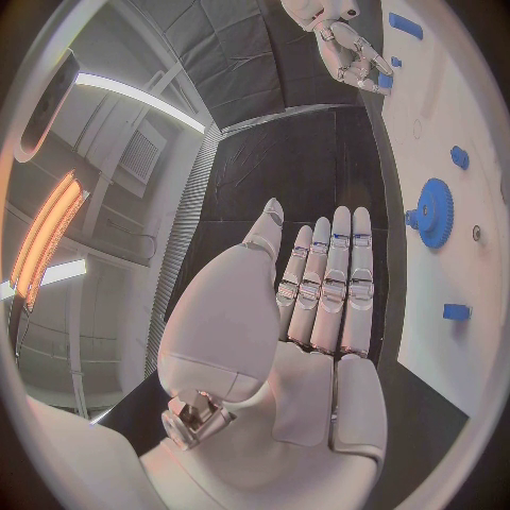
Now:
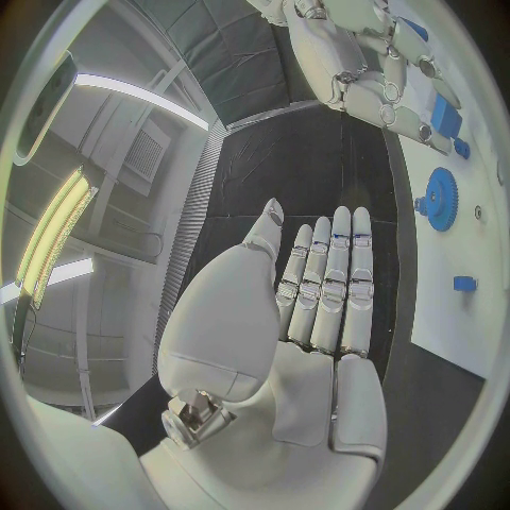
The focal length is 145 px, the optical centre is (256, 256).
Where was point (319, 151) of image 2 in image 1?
[312, 157]
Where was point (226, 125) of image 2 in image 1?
[222, 129]
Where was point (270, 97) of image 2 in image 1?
[265, 101]
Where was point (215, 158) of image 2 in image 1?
[209, 162]
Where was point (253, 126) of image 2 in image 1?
[248, 131]
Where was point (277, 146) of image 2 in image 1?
[271, 151]
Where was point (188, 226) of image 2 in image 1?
[182, 229]
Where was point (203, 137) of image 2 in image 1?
[198, 140]
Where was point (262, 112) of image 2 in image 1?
[257, 116]
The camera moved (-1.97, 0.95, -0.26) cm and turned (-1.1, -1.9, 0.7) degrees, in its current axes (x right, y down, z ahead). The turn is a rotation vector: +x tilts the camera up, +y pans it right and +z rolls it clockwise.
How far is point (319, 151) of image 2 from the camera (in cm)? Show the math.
In image 1: (312, 157)
Lens distortion: too large to triangulate
Depth by eye ≈ 74.8 cm
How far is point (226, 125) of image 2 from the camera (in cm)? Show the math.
In image 1: (222, 129)
Lens distortion: too large to triangulate
Depth by eye ≈ 126.4 cm
